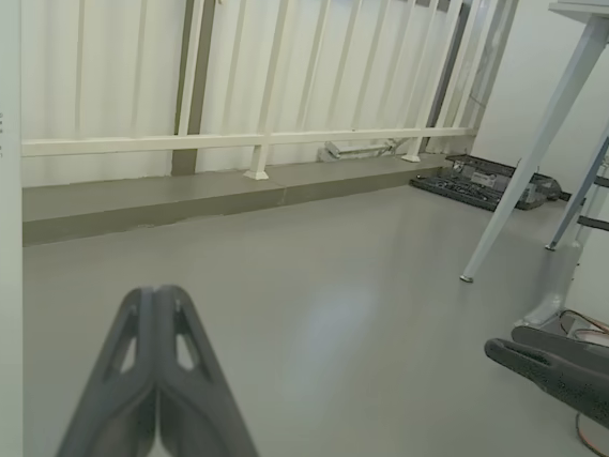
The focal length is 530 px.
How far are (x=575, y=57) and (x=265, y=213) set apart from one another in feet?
2.825

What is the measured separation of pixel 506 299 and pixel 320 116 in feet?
2.760

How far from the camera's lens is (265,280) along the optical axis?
1.247 m

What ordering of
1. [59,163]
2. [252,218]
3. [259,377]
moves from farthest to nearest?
[252,218]
[59,163]
[259,377]

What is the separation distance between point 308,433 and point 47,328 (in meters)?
0.477

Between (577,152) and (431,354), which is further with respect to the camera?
(577,152)

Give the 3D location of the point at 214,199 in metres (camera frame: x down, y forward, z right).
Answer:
(-0.081, 1.551, -0.262)

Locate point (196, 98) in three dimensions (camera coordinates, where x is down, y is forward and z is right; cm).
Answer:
(-37.5, 150.9, -30.9)

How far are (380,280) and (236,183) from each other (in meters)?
0.574

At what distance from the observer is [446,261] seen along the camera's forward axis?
5.223 ft

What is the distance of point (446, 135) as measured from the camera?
98.73 inches

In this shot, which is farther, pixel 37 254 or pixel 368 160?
pixel 368 160

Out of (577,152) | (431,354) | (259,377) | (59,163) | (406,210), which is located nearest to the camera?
(259,377)

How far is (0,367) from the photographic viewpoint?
438mm

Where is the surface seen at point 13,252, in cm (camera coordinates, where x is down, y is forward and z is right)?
(2.2, 40.7, -24.3)

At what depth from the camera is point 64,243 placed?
120.2 centimetres

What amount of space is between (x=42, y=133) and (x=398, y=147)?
1.554 m

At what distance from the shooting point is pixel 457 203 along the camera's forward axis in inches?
85.39

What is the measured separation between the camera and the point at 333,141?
2057 millimetres

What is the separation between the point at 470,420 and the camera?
955 millimetres

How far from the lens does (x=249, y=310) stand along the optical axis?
110.8 centimetres

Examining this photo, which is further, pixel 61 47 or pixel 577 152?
pixel 577 152

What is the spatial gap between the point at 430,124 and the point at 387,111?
1.151 ft
